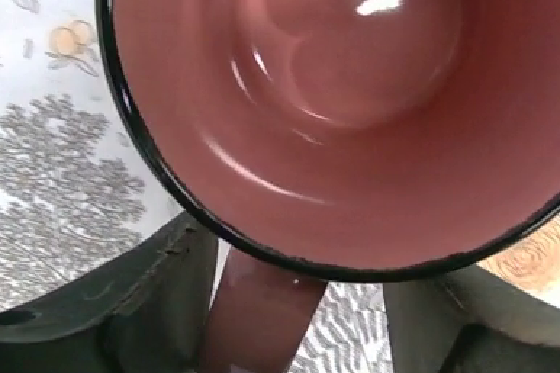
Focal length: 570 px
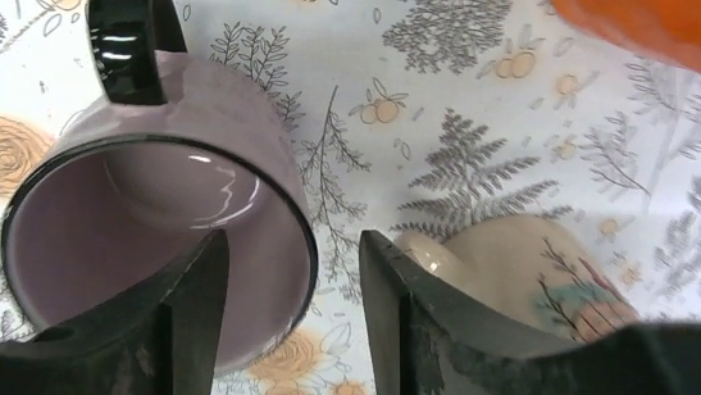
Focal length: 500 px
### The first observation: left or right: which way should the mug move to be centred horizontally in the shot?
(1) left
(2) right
1

